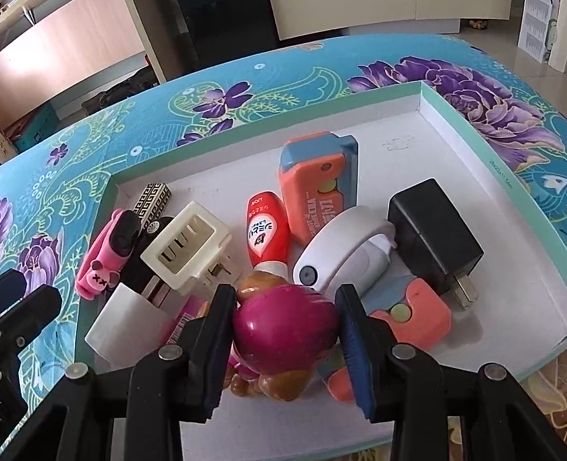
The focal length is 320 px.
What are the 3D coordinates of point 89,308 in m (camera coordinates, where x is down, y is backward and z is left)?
(0.055, -0.181, 0.132)

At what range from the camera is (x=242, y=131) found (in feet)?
0.81

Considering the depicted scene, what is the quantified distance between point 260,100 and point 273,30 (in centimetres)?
100.7

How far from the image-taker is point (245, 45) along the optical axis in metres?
1.09

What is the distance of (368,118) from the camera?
0.827 ft

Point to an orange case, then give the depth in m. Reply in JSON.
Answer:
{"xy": [316, 185], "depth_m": 0.153}

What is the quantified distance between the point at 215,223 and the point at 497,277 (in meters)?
0.18

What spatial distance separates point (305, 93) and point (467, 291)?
245 mm

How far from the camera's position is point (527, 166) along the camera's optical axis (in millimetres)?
191

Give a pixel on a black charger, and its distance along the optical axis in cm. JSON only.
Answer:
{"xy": [432, 229], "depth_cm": 14.2}

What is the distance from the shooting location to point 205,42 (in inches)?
41.62

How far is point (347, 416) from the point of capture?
136mm

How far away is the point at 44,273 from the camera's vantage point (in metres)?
0.24

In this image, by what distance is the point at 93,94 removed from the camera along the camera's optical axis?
4.574ft

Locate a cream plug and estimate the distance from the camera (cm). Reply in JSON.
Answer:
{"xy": [186, 245], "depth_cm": 18.7}

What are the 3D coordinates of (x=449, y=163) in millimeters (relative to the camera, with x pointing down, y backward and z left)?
(-49, -212, -126)

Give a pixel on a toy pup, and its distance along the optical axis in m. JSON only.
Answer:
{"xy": [284, 334], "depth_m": 0.096}

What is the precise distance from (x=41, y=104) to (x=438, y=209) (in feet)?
6.39

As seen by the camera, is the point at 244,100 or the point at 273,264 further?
the point at 244,100

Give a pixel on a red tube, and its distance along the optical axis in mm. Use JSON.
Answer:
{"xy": [265, 231], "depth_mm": 187}

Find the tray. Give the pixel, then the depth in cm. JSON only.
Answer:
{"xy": [455, 121], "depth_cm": 20.7}

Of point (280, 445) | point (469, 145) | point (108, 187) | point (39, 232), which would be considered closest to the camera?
point (280, 445)

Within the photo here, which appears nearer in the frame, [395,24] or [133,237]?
[133,237]
